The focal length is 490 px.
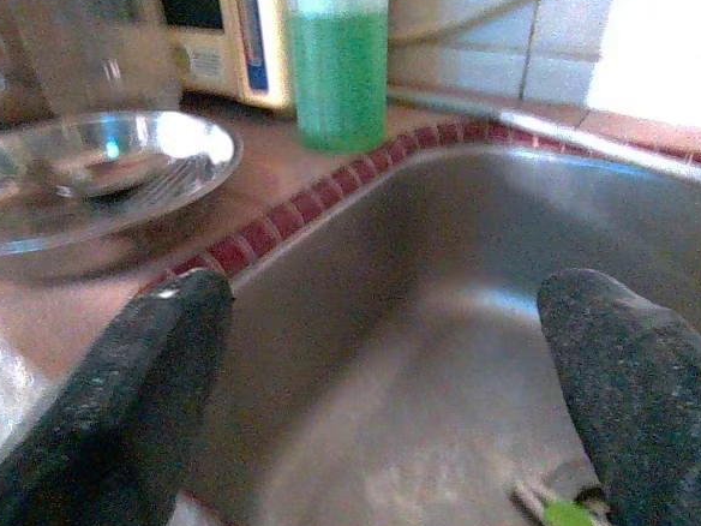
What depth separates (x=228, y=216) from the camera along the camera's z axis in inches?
9.62

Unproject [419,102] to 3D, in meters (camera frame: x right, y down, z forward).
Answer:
(0.056, -0.130, 0.389)

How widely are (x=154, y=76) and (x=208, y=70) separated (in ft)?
0.13

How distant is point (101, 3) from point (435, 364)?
1.116 feet

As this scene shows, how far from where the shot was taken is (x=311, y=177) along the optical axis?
288mm

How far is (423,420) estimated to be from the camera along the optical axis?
1.061 feet

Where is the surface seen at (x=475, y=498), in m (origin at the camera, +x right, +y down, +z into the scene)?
(0.074, 0.140, 0.283)

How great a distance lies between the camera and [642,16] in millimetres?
342

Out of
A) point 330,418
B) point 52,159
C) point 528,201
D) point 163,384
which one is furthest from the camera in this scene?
point 528,201

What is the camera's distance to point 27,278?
19.3 cm

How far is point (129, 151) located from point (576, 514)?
1.095ft

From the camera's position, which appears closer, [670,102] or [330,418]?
[330,418]

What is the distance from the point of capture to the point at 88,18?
32.0 centimetres

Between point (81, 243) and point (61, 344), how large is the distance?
42 mm

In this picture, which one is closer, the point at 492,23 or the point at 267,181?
the point at 267,181

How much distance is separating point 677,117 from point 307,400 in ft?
1.11

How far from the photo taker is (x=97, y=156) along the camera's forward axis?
0.28 metres

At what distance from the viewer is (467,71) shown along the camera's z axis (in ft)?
1.39

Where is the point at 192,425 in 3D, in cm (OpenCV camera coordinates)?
(-2.5, 2.6, 7.6)

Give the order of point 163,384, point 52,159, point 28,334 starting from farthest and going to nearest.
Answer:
point 52,159 → point 28,334 → point 163,384

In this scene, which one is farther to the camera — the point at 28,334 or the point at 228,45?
the point at 228,45

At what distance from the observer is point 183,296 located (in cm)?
8.0

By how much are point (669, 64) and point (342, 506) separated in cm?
37.6
